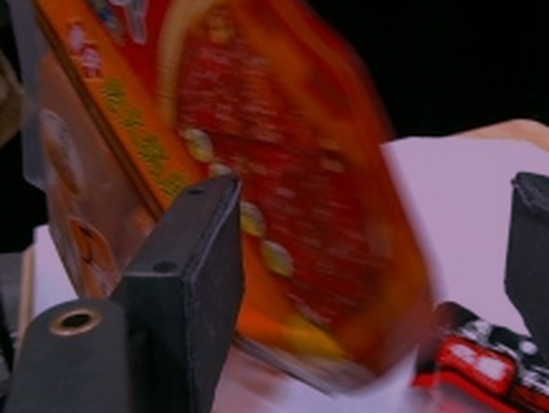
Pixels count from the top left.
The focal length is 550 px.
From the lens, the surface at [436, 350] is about 33.1 cm away.
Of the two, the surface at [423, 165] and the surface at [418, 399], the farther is the surface at [423, 165].
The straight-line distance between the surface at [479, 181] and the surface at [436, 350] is 24.2 cm.
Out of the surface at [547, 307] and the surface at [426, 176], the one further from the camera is the surface at [426, 176].
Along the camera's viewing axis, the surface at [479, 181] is 52.0 cm out.
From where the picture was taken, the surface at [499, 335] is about 33.6 cm away.
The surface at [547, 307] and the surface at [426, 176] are 46.9 cm apart.
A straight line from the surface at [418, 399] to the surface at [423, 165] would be 29.6 cm long.
